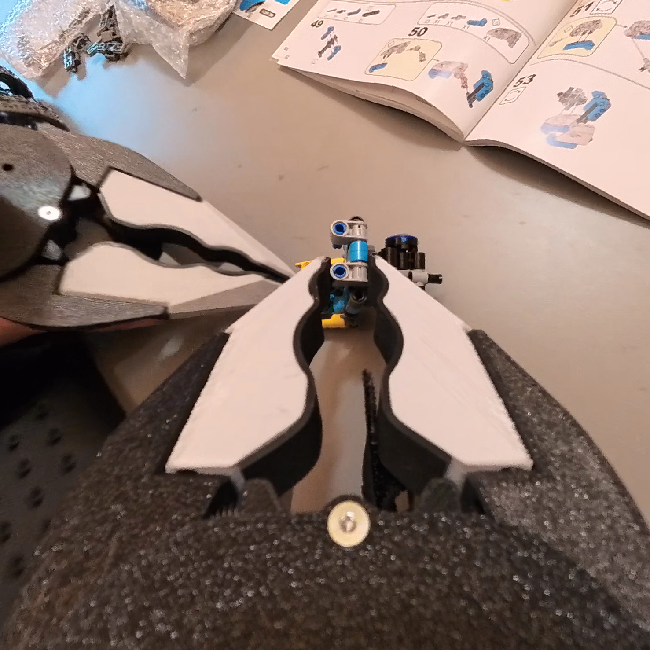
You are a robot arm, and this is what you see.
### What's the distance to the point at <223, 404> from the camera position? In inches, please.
3.1

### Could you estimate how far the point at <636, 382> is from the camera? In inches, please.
5.6

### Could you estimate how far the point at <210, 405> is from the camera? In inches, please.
3.1

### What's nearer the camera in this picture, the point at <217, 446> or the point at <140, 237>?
point at <217, 446>

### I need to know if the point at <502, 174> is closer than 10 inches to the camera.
yes

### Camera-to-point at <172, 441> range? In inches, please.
2.8

